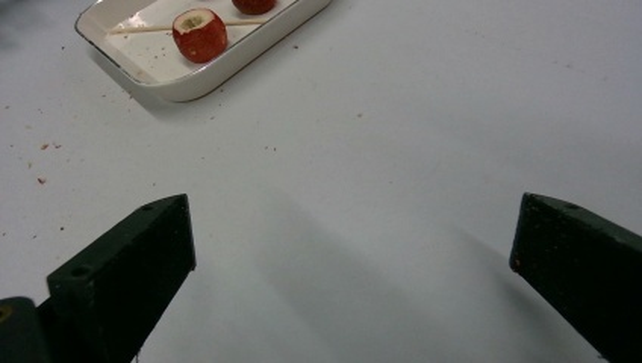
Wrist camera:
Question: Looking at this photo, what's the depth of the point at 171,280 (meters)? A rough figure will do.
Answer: 0.08 meters

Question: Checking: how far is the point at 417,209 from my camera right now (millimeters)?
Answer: 123 millimeters

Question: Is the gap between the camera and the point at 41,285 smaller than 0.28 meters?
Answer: yep

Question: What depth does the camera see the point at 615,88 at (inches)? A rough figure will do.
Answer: 5 inches

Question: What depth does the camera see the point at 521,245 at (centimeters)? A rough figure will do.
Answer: 8 centimeters

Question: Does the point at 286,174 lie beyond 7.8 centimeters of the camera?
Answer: yep

